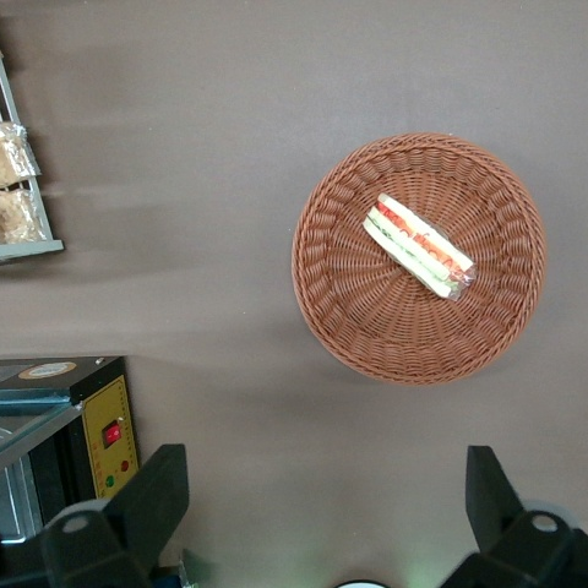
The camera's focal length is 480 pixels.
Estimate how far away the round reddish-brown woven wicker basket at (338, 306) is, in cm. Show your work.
Actual size: about 29.2 cm
Opposite edges: (292, 259), (545, 259)
Size in pixels = 545 - 292 = 253 px
Distance = focal length * actual size / size in pixels = 480 * 29.2 / 253 = 55.4 cm
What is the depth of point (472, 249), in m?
0.585
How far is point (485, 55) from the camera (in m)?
0.553
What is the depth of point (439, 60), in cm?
55.5
